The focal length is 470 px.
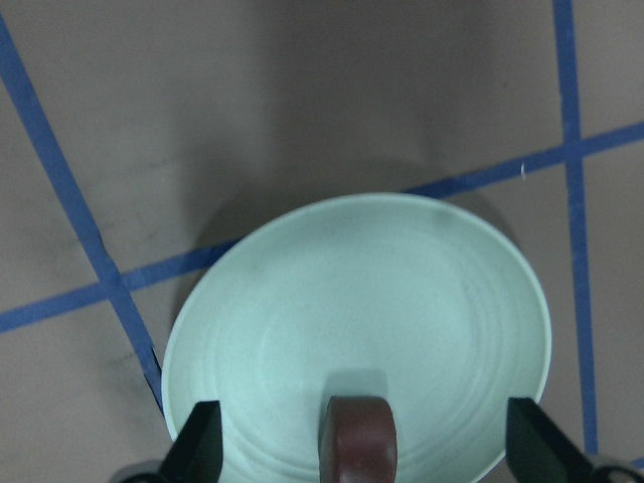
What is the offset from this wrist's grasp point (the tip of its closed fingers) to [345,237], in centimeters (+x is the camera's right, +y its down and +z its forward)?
(-0.2, -6.0, 6.7)

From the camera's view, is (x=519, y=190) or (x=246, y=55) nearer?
(x=246, y=55)

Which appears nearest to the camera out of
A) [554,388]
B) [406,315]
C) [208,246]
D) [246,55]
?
[246,55]

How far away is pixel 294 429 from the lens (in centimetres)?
26.3

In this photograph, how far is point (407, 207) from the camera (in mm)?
211

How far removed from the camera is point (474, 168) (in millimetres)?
234

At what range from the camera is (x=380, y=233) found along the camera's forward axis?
228mm

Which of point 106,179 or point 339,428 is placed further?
point 339,428

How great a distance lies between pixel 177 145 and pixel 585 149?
0.20 m

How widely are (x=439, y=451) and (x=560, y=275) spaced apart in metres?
0.13

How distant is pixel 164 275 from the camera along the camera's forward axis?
227 mm

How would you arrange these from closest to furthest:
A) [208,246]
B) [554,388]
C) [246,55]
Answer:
[246,55] → [208,246] → [554,388]

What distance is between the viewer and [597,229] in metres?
0.26

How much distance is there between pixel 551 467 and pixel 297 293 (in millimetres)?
144

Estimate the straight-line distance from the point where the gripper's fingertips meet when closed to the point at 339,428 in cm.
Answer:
8.7

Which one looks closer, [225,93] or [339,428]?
[225,93]

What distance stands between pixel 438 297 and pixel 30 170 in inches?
8.05

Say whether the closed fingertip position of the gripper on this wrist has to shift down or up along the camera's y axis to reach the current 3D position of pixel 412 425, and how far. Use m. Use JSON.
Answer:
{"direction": "down", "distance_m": 0.051}

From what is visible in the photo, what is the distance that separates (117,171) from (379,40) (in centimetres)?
13.1

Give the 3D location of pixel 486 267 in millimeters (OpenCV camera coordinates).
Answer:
(82, 14, 238)

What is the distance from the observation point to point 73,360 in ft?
0.76

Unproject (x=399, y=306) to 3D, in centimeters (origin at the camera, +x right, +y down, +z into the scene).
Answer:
(3.9, 3.5, 24.9)

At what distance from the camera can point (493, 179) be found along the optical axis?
9.36 inches

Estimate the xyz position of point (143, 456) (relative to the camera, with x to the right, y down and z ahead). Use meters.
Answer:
(-0.101, 0.120, 0.257)

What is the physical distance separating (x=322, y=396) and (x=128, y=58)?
0.19 m

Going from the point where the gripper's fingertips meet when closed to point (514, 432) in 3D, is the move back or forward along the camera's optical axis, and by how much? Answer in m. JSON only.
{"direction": "back", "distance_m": 0.021}

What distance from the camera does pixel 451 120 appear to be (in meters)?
0.22
